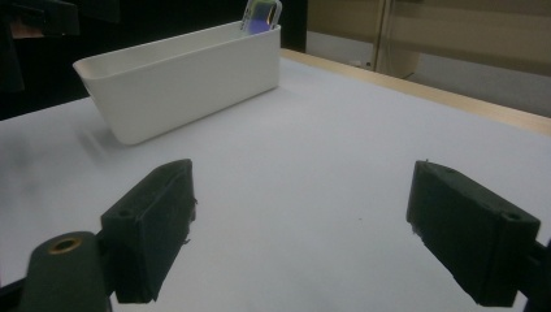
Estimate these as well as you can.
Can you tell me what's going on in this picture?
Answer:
Two dark gripper fingers are spread open over a white surface, with a long white bin behind them that has a clear and bluish-purple object sticking out of it.
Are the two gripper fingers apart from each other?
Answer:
Yes, they're apart
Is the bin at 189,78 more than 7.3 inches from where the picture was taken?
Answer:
Yes.
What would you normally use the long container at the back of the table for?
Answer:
Holding or storing small items
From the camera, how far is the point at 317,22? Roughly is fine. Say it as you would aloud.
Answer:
Sixty-eight inches.
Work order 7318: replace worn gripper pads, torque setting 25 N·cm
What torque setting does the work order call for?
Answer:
25 N·cm
